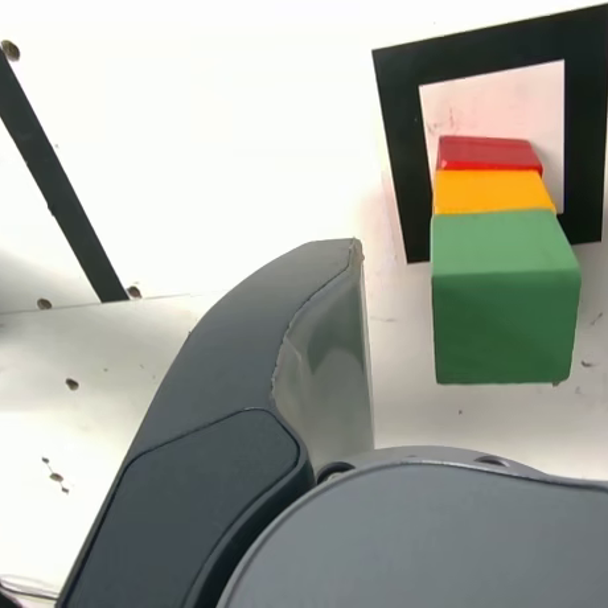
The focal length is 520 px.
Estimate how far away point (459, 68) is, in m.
0.221
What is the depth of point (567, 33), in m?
0.210
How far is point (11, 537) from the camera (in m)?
0.484
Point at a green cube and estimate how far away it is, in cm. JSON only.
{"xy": [505, 265], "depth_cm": 14.5}
